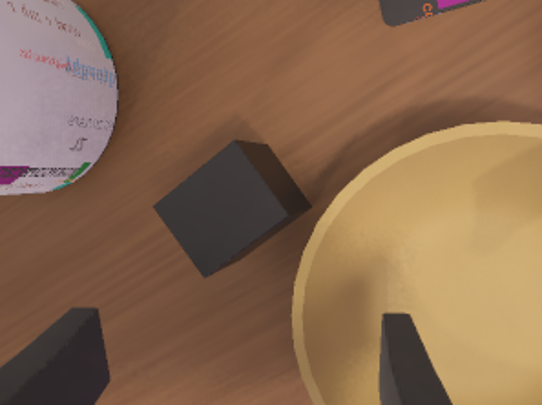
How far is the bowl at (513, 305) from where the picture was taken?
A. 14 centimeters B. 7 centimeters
A.
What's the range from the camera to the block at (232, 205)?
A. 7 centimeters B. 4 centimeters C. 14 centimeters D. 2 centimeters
C.
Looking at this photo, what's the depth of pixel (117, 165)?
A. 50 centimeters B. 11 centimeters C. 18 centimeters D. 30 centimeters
C.
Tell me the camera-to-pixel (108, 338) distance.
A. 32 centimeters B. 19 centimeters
B.
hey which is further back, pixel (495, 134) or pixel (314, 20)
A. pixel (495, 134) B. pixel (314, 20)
B.
